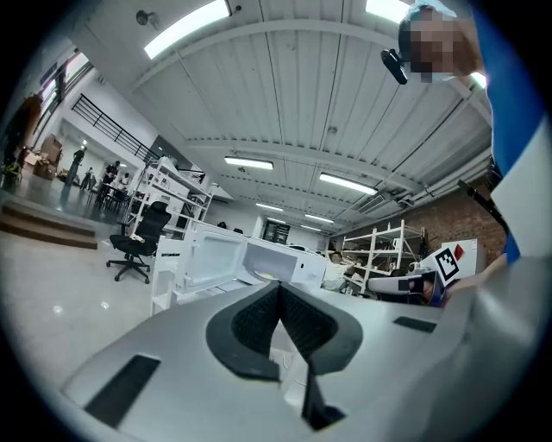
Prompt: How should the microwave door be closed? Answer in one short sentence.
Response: Push the door gently along its hinge swing until it shuts, without forcing it.

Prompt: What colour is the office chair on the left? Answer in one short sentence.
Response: The office chair is black.

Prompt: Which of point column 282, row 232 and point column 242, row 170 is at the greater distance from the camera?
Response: point column 282, row 232

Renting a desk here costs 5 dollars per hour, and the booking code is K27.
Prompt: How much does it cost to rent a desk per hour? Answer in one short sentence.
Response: Renting a desk costs 5 dollars per hour.

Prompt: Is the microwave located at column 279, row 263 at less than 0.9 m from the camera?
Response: yep

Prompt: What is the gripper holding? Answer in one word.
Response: Nothing

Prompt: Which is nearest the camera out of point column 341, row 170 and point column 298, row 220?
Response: point column 341, row 170

